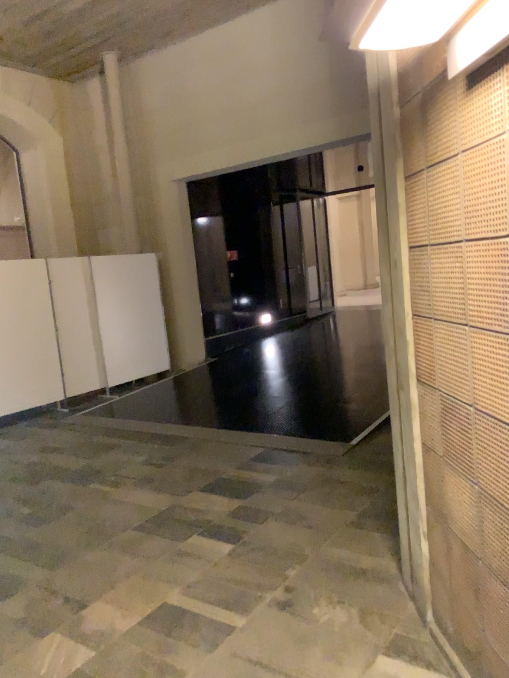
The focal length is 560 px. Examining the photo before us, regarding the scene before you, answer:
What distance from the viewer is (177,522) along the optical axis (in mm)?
3566

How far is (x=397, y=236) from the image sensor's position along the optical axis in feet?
7.14

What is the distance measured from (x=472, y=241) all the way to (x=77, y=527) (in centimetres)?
309

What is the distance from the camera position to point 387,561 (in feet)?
9.34

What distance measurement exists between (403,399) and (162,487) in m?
2.46

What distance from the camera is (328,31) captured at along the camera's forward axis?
1.47 metres

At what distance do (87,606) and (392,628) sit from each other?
1438 mm

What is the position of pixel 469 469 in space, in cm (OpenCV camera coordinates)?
(68, 42, 177)

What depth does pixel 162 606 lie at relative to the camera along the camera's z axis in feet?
8.72

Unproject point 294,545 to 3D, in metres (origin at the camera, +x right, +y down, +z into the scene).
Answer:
(0.22, 1.16, 3.12)

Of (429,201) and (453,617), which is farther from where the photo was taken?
(453,617)

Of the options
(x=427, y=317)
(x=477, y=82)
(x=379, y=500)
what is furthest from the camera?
(x=379, y=500)

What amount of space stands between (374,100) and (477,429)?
4.32 ft

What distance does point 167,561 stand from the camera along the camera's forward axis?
10.1 feet

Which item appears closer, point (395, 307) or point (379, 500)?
point (395, 307)

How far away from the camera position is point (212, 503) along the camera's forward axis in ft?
12.5

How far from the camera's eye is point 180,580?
2879 millimetres

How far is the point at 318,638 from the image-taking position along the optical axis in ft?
7.64

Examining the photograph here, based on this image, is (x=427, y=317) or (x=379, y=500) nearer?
(x=427, y=317)

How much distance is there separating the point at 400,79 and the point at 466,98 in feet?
1.68

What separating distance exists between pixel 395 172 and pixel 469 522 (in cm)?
128

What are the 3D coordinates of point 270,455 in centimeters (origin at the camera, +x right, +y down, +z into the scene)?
(12, 99, 467)

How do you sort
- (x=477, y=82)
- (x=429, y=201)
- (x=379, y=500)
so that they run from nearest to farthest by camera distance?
(x=477, y=82)
(x=429, y=201)
(x=379, y=500)
